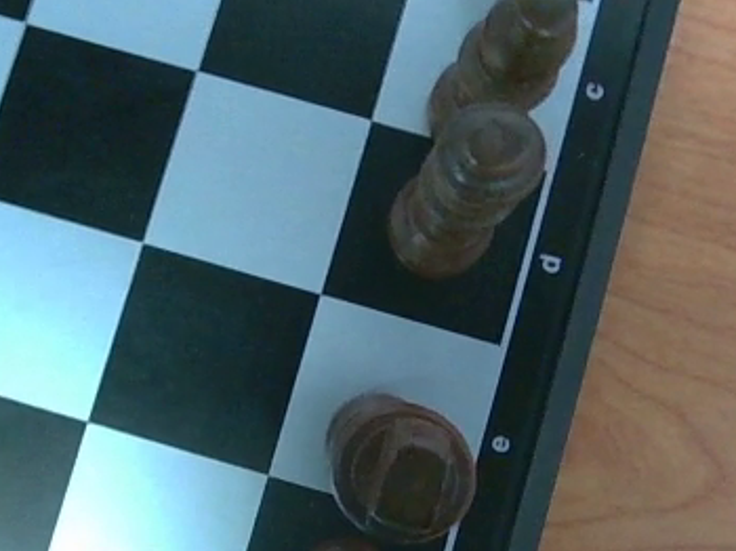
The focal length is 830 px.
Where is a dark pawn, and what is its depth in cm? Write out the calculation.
Pixel: (404, 472)
Endpoints: (400, 400), (400, 541)
Size in pixels = 541 − 400 = 141 px
True size ≈ 1.5 cm
Distance = focal length × true size / size in pixels = 830 × 1.5 / 141 = 8.8 cm
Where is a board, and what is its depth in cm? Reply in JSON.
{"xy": [34, 114], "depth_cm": 14.3}
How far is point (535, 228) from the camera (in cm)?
14.2
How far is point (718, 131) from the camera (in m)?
0.160
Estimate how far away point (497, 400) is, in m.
0.139
